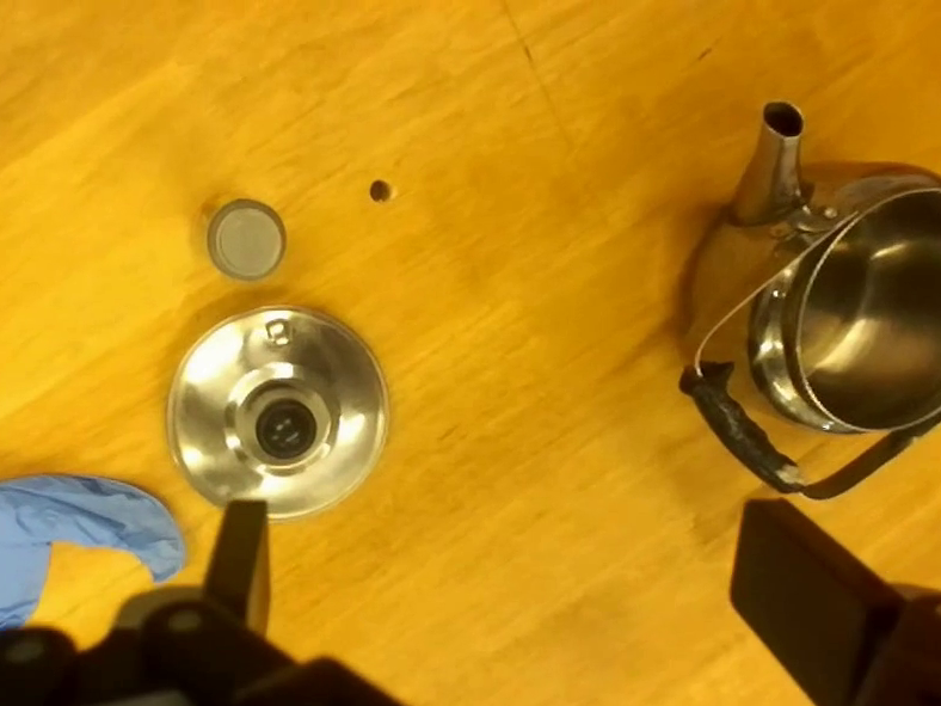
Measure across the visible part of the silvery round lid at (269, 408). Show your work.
Real size ≈ 9.5 cm
Edges: (172, 384), (385, 438)
Apparent size = √((385 - 172)² + (438 - 384)²) = 220 px
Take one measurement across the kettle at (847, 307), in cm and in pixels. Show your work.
Real size ≈ 13.3 cm
Edges: (765, 481), (914, 167)
Apparent size = √((914 - 765)² + (481 - 167)²) = 348 px
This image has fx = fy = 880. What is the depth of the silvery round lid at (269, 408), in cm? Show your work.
Distance = focal length × real size / apparent size = 880 × 9.5 / 220 = 38.0 cm
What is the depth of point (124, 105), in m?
0.335
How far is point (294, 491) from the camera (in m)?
0.386
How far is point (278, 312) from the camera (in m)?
0.361
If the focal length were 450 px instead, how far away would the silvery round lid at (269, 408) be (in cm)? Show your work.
Distance = focal length × real size / apparent size = 450 × 9.5 / 220 = 19.4 cm
